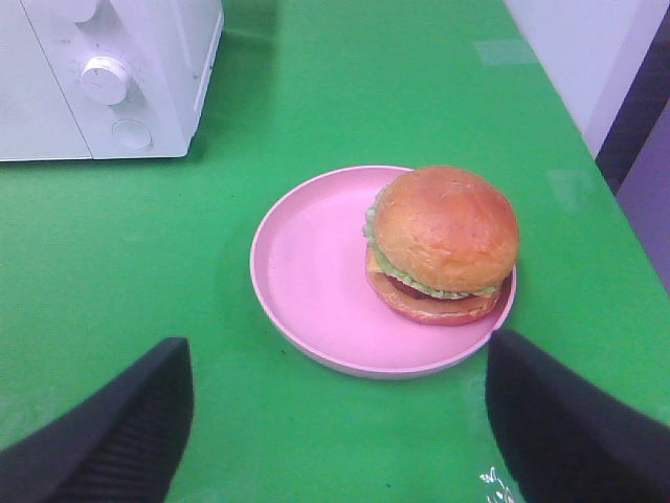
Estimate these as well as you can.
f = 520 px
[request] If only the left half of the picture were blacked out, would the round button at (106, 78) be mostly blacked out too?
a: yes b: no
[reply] a
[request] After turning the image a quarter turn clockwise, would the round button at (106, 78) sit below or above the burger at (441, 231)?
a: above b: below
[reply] a
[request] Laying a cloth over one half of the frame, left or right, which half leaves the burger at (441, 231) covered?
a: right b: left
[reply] a
